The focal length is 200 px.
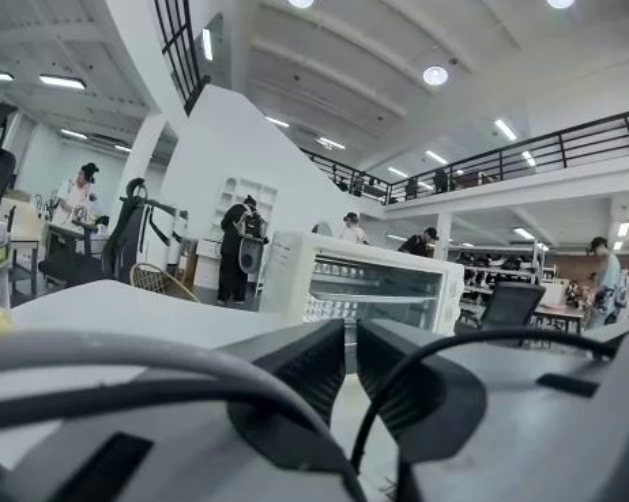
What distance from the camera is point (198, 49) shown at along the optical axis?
376.1 centimetres

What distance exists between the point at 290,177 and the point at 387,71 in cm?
438.0

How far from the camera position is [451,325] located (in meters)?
0.426

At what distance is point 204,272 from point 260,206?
1.468 m

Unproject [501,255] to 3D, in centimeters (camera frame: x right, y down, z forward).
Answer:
(382.4, 24.1, 323.5)

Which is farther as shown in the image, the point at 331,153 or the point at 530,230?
the point at 331,153

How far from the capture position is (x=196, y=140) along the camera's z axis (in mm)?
3302

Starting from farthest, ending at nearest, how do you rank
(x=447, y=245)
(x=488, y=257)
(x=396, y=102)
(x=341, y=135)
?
(x=341, y=135)
(x=396, y=102)
(x=447, y=245)
(x=488, y=257)

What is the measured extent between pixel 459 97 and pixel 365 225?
5229mm

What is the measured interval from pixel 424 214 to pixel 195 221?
5.101 meters

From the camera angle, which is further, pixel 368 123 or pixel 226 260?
pixel 368 123

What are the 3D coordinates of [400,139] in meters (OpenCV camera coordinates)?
(3.029, -3.950, 6.145)

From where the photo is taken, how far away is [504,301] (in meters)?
1.169

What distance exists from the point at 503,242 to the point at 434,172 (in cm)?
438.0

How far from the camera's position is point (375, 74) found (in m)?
4.384

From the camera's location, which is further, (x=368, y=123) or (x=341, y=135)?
(x=341, y=135)

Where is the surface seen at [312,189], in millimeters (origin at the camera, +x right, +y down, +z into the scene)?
(-60, -1248, 4075)

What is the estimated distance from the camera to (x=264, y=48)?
160.36 inches

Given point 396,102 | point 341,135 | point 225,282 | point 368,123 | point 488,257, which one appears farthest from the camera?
point 341,135

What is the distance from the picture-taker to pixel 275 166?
3745 mm

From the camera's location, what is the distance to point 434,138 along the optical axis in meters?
4.961

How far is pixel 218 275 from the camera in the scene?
3.166 metres

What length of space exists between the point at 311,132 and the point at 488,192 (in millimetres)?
7153
